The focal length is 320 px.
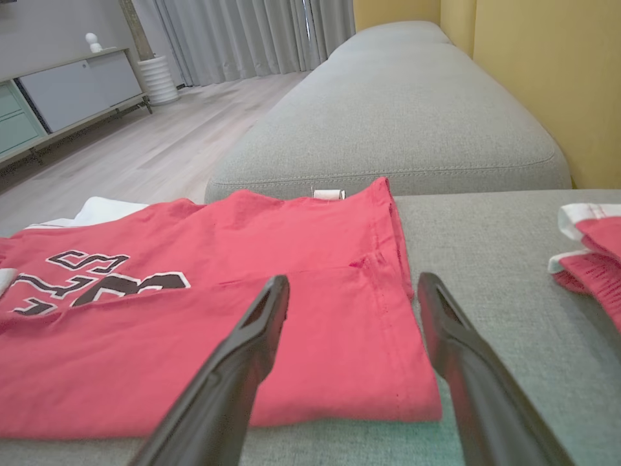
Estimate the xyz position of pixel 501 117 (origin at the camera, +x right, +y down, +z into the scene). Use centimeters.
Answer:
(28.8, -17.6, 46.2)

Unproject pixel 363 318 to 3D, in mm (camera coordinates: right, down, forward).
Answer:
(27, 44, 160)

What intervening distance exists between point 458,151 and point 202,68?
3.842 m

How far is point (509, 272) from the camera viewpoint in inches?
7.00

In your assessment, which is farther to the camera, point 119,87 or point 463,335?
point 119,87

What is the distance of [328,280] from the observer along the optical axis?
185 mm

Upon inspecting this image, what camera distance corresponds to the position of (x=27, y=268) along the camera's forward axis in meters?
0.272

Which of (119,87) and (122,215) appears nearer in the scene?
(122,215)

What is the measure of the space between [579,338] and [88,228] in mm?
396

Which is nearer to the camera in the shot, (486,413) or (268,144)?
(486,413)

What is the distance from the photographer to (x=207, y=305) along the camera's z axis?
7.41 inches

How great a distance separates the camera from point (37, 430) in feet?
0.481

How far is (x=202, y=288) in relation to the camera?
0.198 metres

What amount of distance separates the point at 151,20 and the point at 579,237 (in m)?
4.075

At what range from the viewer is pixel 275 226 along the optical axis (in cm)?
27.2

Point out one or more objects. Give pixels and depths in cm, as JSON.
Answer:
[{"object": "garment", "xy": [160, 337], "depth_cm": 17.9}]

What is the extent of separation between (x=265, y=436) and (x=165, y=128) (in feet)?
8.287

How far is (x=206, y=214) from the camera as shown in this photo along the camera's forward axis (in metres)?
0.298
